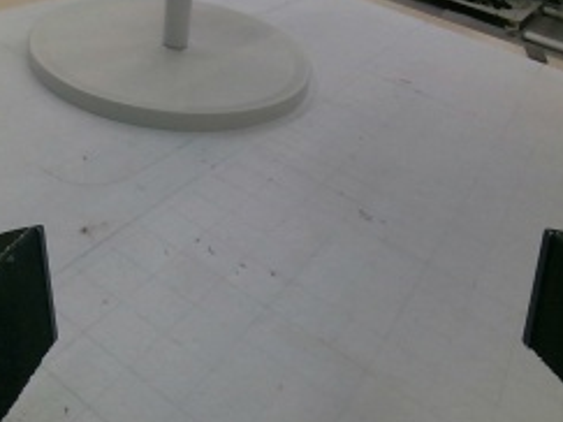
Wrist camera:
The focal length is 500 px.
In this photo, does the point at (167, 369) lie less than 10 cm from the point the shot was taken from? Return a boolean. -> false
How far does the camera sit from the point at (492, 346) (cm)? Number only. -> 23.0
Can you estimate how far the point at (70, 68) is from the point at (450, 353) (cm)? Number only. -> 28.0
